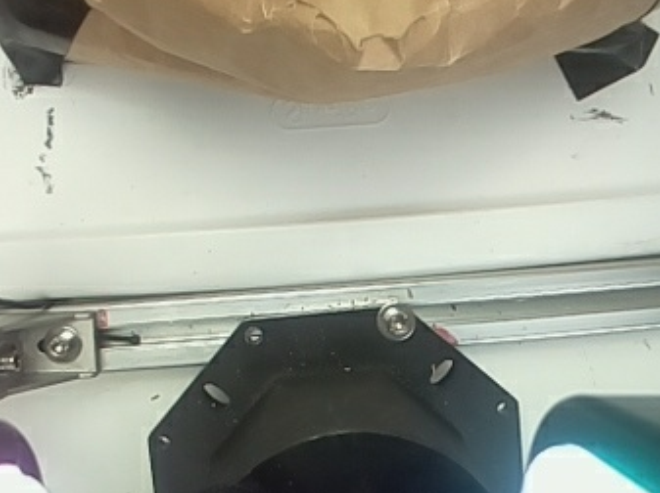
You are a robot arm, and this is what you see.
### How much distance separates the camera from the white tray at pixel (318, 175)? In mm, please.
304 mm

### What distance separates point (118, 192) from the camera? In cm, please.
29.7 cm

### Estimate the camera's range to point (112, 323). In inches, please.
12.0 in

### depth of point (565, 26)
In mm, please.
180 mm

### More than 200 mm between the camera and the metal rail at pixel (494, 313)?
Yes

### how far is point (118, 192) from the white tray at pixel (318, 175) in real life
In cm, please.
9.5 cm

